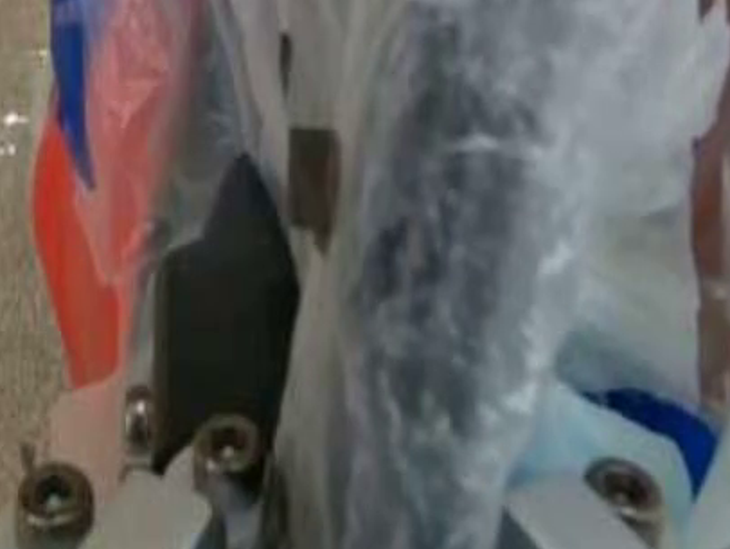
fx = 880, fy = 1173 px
camera-to-point (8, 425) distance = 388 mm.
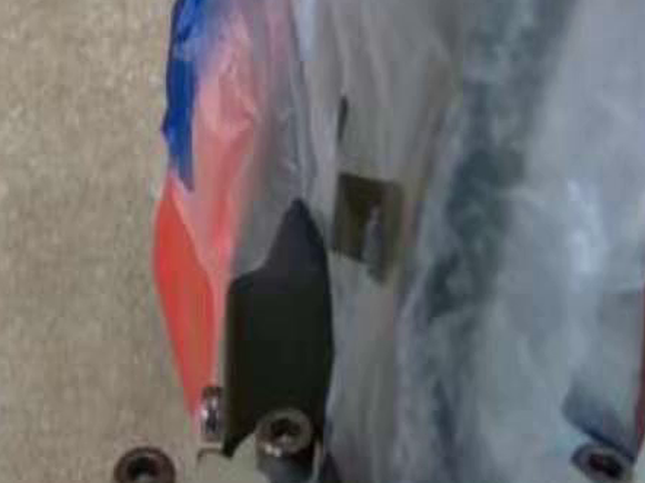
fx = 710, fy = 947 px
camera-to-point (139, 40) distance = 492 mm.
